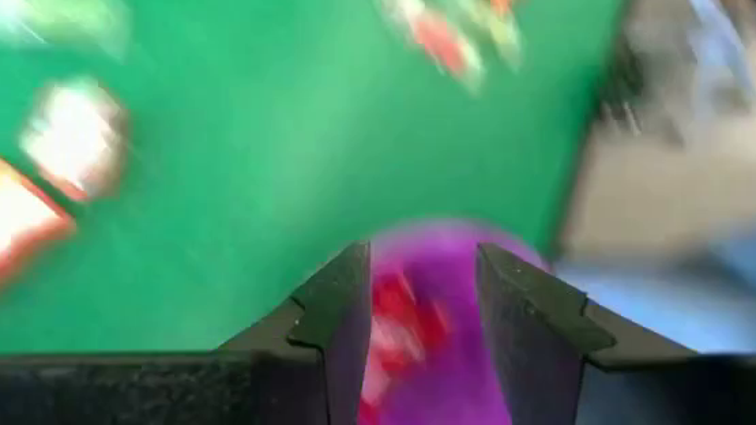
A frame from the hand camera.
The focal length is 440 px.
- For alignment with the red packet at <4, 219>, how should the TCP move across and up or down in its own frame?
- 221mm left / 46mm down
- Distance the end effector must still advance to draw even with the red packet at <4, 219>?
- about 122mm
